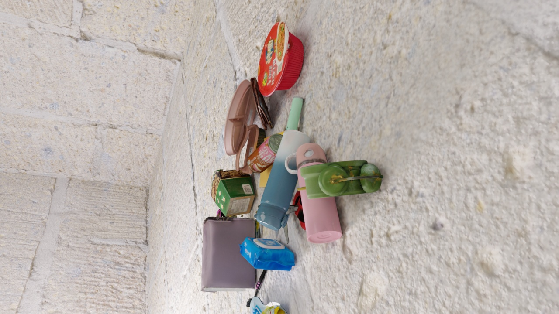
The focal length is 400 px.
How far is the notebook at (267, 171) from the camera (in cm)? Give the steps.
Edges: (280, 132), (260, 187)
Physical size across the line of sight ≈ 15.3 cm
Size in pixels = sqrt((280 - 260)^2 + (187 - 132)^2) = 59 px
Depth = focal length * physical size / size in pixels = 400 * 15.3 / 59 = 103.7 cm
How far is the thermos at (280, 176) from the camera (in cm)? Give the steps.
Edges: (300, 131), (267, 228)
Physical size across the line of sight ≈ 22.2 cm
Size in pixels = sqrt((300 - 267)^2 + (228 - 131)^2) = 102 px
Depth = focal length * physical size / size in pixels = 400 * 22.2 / 102 = 87.1 cm
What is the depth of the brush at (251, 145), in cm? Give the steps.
Edges: (257, 125), (240, 172)
Physical size across the line of sight ≈ 14.4 cm
Size in pixels = sqrt((257 - 240)^2 + (172 - 125)^2) = 50 px
Depth = focal length * physical size / size in pixels = 400 * 14.4 / 50 = 115.2 cm
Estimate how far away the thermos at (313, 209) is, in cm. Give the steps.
Edges: (303, 144), (324, 243)
Physical size across the line of sight ≈ 19.9 cm
Size in pixels = sqrt((324 - 303)^2 + (243 - 144)^2) = 101 px
Depth = focal length * physical size / size in pixels = 400 * 19.9 / 101 = 78.8 cm
